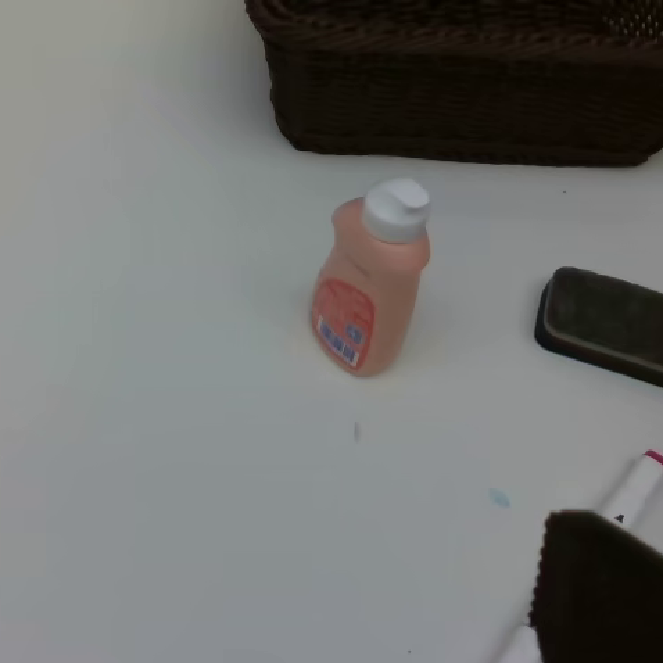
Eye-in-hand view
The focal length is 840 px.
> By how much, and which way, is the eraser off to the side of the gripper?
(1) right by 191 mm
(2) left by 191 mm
1
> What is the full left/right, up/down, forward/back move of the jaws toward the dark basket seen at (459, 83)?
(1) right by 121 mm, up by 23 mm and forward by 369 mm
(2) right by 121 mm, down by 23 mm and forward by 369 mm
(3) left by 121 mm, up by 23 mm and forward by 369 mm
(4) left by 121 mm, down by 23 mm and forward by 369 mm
1
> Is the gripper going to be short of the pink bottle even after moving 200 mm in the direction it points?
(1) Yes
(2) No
1
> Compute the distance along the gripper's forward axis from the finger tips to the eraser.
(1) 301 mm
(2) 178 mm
1
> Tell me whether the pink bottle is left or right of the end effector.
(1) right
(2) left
1
